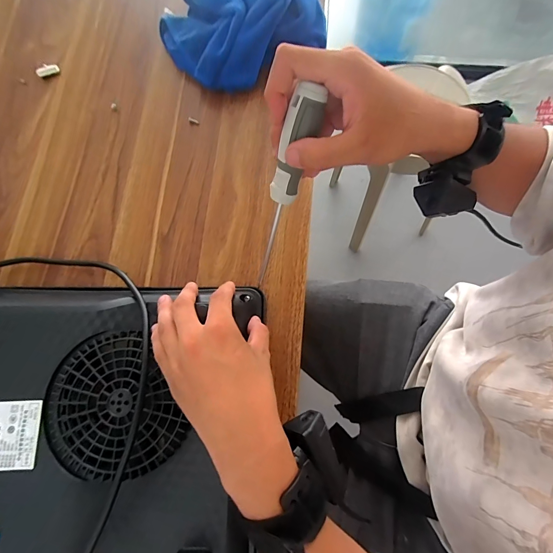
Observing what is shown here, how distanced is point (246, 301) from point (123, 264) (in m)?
0.159

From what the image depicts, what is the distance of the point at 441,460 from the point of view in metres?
0.316

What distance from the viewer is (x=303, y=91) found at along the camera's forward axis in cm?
22.7

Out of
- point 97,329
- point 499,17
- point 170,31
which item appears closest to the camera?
point 97,329

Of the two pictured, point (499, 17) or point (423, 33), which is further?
point (423, 33)

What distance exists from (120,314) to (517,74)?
154.0cm

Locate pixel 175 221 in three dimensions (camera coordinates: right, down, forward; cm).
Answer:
(-11.6, -6.3, 40.6)

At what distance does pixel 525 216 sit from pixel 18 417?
0.524 meters

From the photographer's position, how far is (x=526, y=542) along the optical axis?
19.9cm

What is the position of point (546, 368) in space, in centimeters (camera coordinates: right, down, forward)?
(20.9, 7.1, 23.8)

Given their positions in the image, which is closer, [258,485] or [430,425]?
[258,485]

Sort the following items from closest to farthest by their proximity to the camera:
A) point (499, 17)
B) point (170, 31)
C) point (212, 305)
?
point (212, 305) < point (170, 31) < point (499, 17)

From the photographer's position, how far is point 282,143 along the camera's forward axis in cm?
25.0

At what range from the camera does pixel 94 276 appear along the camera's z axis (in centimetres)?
39.7

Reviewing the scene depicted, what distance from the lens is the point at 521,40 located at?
3.841 ft

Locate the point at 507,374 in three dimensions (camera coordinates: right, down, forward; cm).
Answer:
(19.7, 8.4, 26.4)

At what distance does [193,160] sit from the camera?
16.80 inches

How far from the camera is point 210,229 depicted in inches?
15.75

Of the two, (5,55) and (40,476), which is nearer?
(40,476)

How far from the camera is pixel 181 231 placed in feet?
1.318

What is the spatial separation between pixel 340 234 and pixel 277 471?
38.37 inches

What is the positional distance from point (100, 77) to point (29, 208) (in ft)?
0.665

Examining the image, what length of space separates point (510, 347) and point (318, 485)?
0.702 ft
